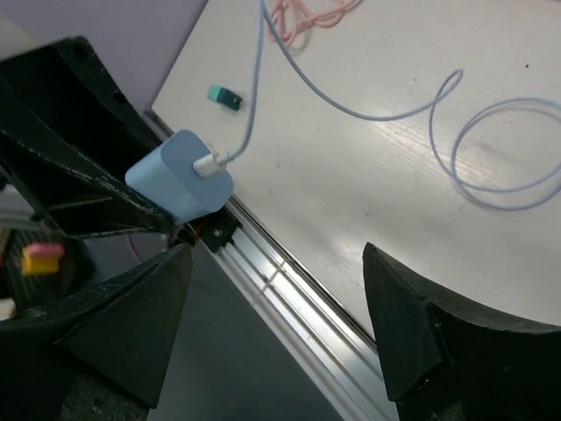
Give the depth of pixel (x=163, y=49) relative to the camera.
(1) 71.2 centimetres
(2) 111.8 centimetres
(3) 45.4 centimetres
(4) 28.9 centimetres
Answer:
1
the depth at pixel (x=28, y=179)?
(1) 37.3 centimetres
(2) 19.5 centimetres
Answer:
2
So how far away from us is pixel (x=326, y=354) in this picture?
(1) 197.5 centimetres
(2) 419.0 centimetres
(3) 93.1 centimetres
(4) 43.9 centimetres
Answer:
4
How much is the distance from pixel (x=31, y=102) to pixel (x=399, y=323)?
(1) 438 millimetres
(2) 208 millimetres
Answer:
2
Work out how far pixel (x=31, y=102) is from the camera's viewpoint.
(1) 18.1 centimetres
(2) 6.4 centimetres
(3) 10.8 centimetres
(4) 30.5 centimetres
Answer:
1
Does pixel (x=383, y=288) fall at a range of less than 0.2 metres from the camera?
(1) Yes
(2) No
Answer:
1
